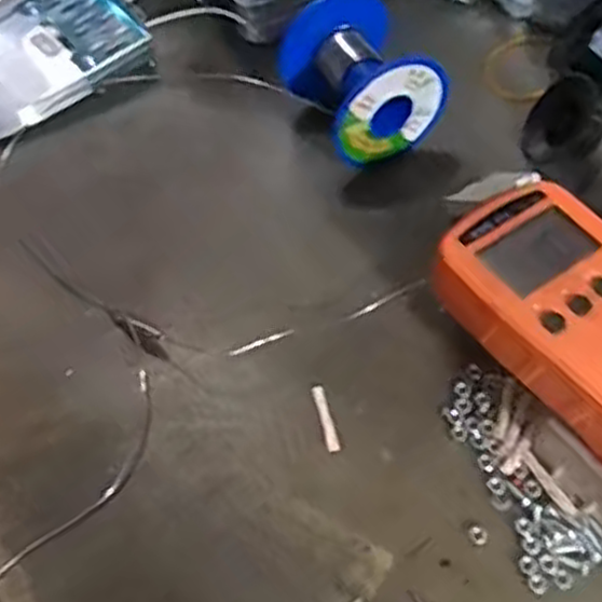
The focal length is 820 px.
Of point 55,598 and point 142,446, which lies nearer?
point 55,598

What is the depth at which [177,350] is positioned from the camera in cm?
37.6

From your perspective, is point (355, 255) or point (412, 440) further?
point (355, 255)

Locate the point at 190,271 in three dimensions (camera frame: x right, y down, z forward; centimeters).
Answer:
(-5.3, -1.4, 39.6)

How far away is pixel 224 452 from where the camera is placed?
35.1cm

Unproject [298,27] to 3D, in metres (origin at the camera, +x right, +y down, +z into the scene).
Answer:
(-0.001, -0.139, 0.420)

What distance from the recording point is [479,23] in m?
0.513

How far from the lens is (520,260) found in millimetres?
323

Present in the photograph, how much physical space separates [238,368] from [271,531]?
7.6 cm

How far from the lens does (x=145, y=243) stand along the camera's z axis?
16.12 inches

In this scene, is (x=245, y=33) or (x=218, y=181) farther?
(x=245, y=33)

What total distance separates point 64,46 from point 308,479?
28.9 cm

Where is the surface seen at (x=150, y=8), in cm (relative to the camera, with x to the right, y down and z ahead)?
(-8.9, -17.4, 49.4)

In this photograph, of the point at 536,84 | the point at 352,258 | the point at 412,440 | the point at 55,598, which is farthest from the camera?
the point at 536,84

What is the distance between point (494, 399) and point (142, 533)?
6.25 inches

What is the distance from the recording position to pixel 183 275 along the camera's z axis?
396 millimetres

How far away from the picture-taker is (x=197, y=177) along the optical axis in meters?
0.427

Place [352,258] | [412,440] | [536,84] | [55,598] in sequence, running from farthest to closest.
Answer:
[536,84]
[352,258]
[412,440]
[55,598]

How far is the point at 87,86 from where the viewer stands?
1.505 ft

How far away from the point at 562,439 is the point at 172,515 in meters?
0.159

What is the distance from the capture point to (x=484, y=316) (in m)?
0.323

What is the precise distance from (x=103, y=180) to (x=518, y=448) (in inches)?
9.62
